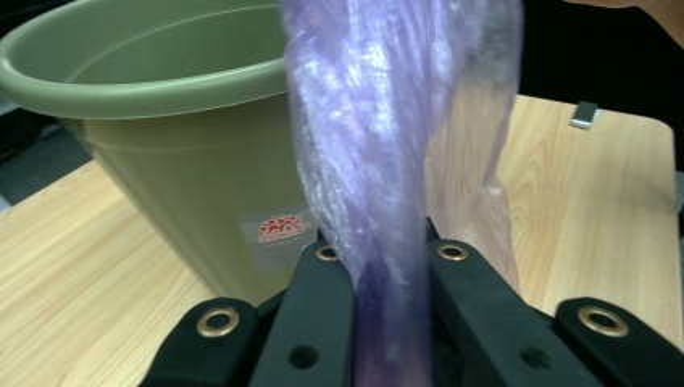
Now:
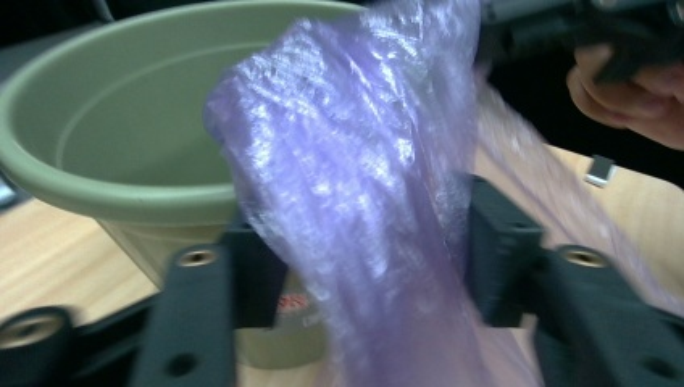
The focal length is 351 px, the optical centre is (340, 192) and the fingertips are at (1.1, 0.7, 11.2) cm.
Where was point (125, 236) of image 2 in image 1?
[124, 157]
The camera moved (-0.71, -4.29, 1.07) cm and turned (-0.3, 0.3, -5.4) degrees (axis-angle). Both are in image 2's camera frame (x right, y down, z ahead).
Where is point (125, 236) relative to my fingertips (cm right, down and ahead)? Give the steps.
In image 1: (124, 157)
Lens distortion: small
With the camera's turn undone = (124, 157) rotated by (0.3, -0.3, 5.4) degrees = (126, 135)
Parallax in y = 135 - 236 = -101 px
Pixels from centre = 135 - 192 = -57 px
Depth = (focal length * move down - pixels from centre * move ahead) / parallax = (351 * (-4.29) - (-57) * 1.07) / (-101) = (-1505.79 - (-60.99)) / (-101) = -1444.8 / (-101) = 14.3 cm
Right of the camera = (x - centre x) * depth / focal length = (125 - 340) * 14.3 / 351 = -8.8 cm
Down from the camera = (y - centre y) * depth / focal length = (236 - 192) * 14.3 / 351 = 1.8 cm
Offset = (right, down, depth) - fingertips = (-8.8, 1.8, 14.3) - (1.1, 0.7, 11.2) = (-9.9, 1.1, 3.1) cm
Between the fingers? no
